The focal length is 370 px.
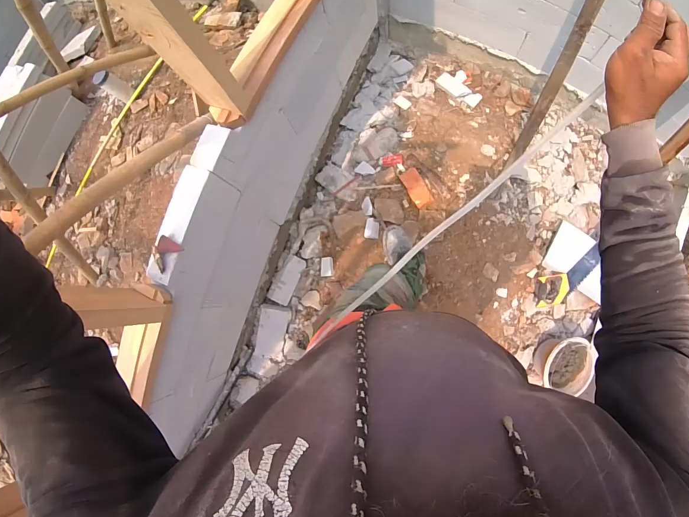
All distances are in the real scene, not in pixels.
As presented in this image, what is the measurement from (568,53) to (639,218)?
724 millimetres

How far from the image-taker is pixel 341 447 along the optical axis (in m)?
0.194

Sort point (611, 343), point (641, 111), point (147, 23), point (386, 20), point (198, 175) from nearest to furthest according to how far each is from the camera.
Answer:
point (641, 111), point (611, 343), point (147, 23), point (198, 175), point (386, 20)

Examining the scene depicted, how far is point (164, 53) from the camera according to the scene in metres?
0.546

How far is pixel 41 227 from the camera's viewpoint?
0.531 m

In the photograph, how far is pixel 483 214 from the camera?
1.372 metres

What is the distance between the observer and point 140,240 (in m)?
1.523

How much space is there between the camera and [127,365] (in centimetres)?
75.3

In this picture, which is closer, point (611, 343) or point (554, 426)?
point (554, 426)

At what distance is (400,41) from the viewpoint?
1.571 metres

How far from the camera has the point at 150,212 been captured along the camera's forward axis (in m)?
1.531

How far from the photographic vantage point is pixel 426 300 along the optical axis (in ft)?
4.502

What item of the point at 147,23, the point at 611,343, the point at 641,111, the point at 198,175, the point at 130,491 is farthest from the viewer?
the point at 198,175

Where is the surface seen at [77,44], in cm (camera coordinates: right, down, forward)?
(-190.0, -151.2, 172.1)

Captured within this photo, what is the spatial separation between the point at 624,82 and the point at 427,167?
1.277 m

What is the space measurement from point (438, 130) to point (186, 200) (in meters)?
1.164

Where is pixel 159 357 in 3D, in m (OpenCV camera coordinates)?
(-0.450, 0.234, 0.782)

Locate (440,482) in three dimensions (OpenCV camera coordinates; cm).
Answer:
(4.9, 11.7, 16.2)

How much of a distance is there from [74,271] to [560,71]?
2371mm

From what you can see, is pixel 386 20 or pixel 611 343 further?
pixel 386 20

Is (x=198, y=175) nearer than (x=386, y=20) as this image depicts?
Yes

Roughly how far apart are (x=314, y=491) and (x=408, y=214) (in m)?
1.309

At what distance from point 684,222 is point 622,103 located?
5.354 feet
